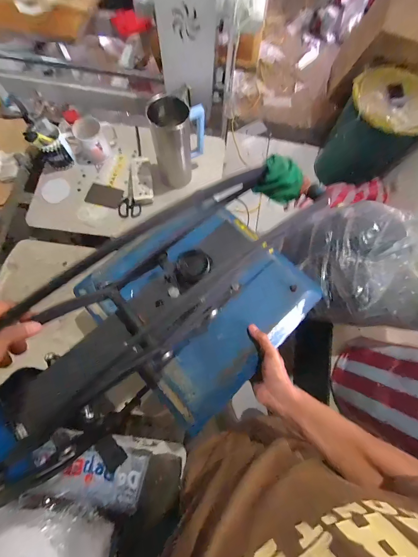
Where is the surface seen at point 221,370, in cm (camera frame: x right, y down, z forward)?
(2.3, 17.1, 45.0)

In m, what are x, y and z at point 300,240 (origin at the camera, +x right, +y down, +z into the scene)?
(0.340, -0.141, 0.901)

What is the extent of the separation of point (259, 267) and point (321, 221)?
495 mm

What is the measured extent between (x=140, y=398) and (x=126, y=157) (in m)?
0.701

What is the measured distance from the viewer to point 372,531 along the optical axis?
7.71 inches

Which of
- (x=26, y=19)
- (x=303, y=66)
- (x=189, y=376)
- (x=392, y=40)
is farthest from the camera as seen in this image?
(x=303, y=66)

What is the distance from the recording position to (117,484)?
1.765 ft

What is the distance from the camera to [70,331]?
61.6 centimetres

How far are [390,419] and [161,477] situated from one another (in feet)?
2.259

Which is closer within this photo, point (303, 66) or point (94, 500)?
point (94, 500)

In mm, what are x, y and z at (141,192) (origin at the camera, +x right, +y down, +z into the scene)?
(-201, -257, 720)

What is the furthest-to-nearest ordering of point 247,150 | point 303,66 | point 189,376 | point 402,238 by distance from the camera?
point 303,66 → point 247,150 → point 402,238 → point 189,376

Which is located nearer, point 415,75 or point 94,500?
point 94,500

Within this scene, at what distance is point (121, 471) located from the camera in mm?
547

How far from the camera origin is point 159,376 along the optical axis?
43.6 cm

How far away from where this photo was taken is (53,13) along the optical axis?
3.055 feet

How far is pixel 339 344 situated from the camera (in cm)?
99.4

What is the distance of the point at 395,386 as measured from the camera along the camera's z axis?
0.751m

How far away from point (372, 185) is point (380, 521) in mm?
1755

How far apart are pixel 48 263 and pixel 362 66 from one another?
179.3cm

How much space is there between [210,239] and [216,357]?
0.225m

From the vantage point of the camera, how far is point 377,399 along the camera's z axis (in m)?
0.784

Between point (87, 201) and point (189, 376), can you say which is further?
point (87, 201)
